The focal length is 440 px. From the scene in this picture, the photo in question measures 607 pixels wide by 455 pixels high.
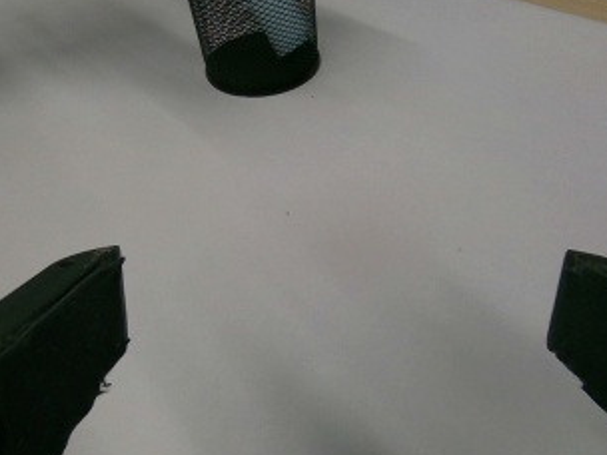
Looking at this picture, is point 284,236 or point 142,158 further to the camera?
point 142,158

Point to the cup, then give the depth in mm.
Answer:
(256,36), 264 mm

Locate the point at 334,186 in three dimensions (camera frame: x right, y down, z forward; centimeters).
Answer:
(1.6, -2.2, 23.0)

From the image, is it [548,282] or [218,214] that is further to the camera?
[218,214]

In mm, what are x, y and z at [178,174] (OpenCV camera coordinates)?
(-72, -30, 247)

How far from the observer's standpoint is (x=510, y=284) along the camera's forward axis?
0.183 metres

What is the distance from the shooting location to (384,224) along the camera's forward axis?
21.0 centimetres

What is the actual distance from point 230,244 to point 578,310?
159 millimetres

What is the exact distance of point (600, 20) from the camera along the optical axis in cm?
31.5

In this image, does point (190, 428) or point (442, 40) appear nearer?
point (190, 428)

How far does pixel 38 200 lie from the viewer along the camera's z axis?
9.58 inches

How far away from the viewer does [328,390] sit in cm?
16.2

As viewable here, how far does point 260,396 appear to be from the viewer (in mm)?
162

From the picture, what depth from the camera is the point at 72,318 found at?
2.74 inches

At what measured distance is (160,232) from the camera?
220 millimetres

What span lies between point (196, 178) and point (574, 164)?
200mm

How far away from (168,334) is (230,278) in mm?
36
